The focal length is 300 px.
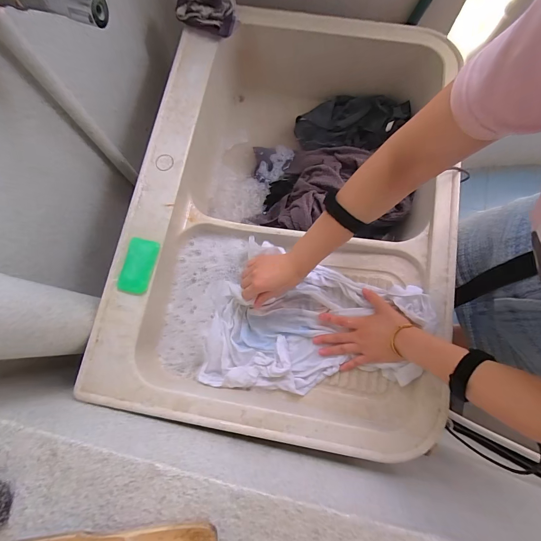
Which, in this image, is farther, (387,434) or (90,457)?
(387,434)

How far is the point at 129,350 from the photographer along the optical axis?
51.5 centimetres

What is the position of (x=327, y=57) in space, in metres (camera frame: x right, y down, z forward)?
(0.134, -0.506, 0.719)

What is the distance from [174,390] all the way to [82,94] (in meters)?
0.54

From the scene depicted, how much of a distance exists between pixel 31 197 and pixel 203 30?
1.597 ft

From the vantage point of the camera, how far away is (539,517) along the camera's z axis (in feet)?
1.50

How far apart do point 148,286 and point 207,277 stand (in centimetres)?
12.9

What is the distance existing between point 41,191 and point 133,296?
0.24m

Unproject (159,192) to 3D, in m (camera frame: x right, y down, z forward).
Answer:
(-0.211, -0.149, 0.576)

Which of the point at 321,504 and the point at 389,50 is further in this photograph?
the point at 389,50

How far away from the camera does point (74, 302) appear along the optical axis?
49.3 centimetres

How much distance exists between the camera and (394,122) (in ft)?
2.40

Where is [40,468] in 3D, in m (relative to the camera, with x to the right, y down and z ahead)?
(-0.269, 0.232, 0.355)

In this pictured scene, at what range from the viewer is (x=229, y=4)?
631 millimetres

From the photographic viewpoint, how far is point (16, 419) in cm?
38.3

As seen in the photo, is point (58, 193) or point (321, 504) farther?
point (58, 193)

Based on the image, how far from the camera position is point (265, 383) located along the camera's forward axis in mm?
573

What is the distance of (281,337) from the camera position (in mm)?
594

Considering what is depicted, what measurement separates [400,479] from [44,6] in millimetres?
795

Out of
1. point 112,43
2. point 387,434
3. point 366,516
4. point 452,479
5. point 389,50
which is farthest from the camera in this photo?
point 389,50

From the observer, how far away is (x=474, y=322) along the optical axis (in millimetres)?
575

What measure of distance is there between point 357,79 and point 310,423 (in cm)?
80.9

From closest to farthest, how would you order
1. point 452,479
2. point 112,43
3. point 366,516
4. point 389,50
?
point 366,516
point 452,479
point 112,43
point 389,50
